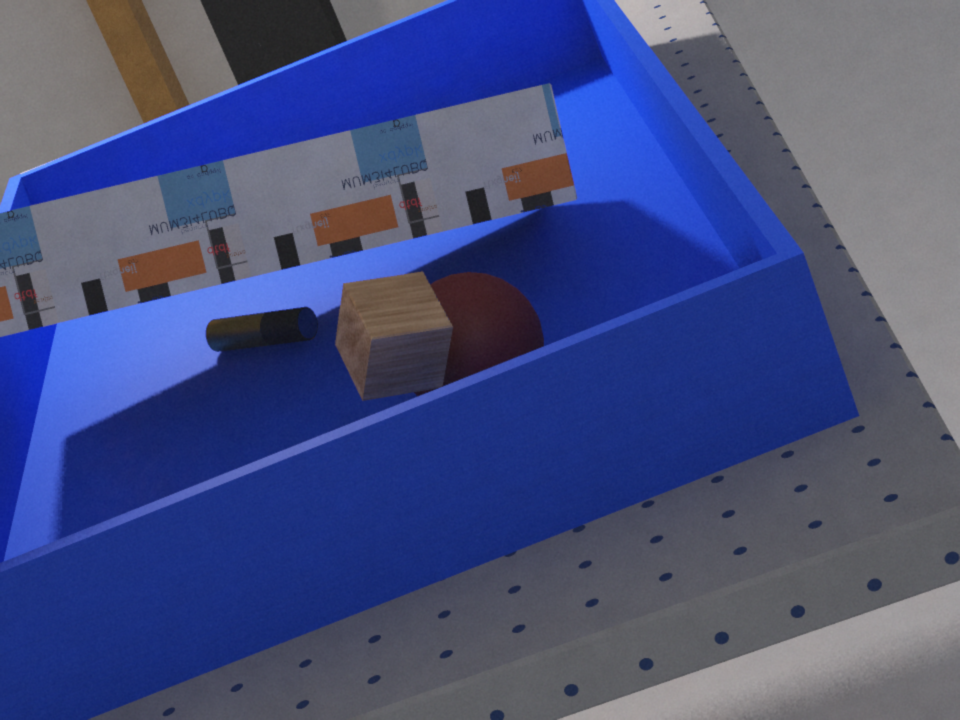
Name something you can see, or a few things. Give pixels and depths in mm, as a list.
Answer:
- battery (262, 329): 1129 mm

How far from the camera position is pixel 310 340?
1.126 meters

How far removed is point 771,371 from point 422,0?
3388 mm

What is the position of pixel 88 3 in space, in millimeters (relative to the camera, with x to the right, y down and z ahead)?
(-725, -661, 3888)

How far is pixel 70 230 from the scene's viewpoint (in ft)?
3.169

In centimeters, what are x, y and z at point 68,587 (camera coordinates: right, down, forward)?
(-16.3, 9.0, 83.0)

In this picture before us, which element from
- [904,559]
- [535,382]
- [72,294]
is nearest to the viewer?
[904,559]

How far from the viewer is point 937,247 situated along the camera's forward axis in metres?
2.811

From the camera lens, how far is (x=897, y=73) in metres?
3.444

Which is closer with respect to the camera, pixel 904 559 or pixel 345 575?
pixel 904 559

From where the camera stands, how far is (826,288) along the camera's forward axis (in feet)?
3.127

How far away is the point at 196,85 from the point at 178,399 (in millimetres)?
3047

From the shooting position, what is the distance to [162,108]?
3975 millimetres

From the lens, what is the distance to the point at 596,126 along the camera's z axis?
126.2cm

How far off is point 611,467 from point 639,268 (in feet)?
0.754

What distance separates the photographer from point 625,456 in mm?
834

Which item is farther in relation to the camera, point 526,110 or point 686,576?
point 526,110

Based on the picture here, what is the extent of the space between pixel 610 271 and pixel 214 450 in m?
0.217
